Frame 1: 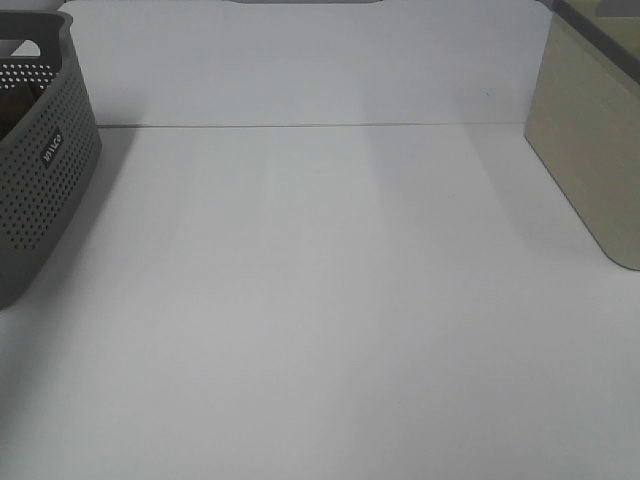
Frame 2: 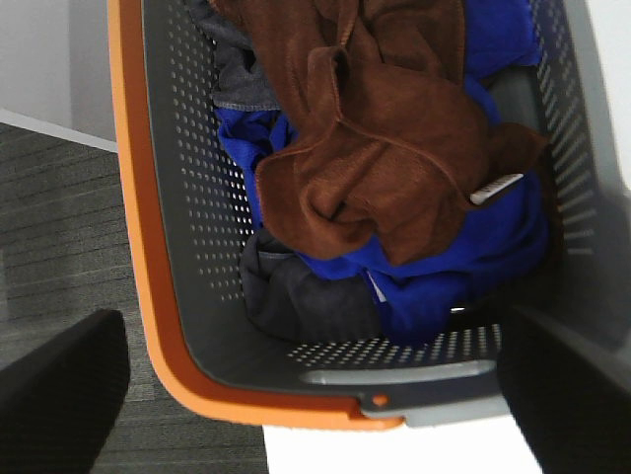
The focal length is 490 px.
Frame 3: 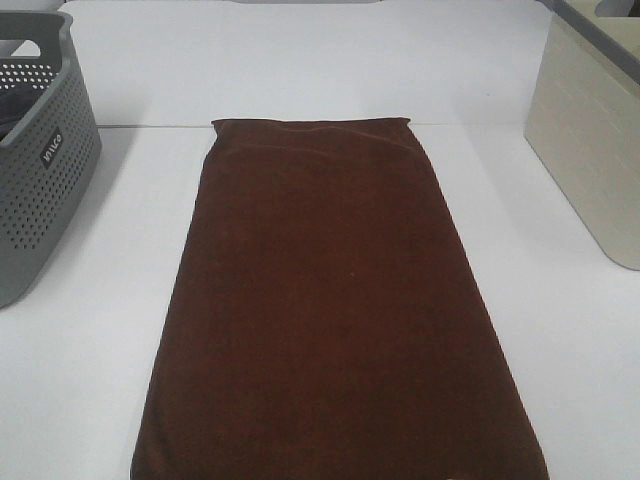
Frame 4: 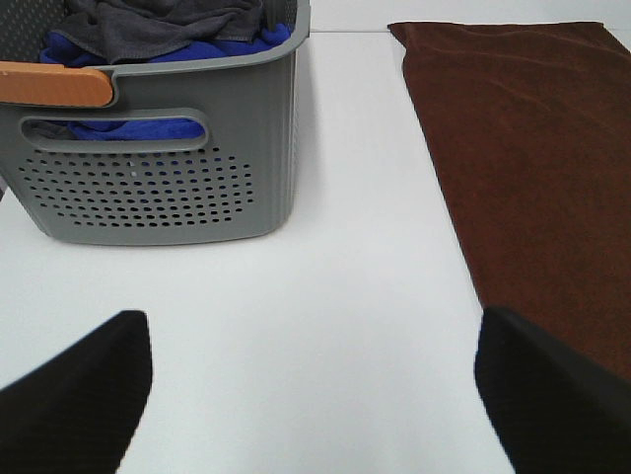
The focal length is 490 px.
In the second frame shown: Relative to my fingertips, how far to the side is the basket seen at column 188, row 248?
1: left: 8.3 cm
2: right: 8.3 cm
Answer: 1: left: 8.3 cm
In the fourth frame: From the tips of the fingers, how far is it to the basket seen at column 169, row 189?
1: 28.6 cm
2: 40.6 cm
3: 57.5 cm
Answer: 1: 28.6 cm
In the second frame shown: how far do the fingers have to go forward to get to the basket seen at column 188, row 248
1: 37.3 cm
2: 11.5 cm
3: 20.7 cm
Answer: 3: 20.7 cm
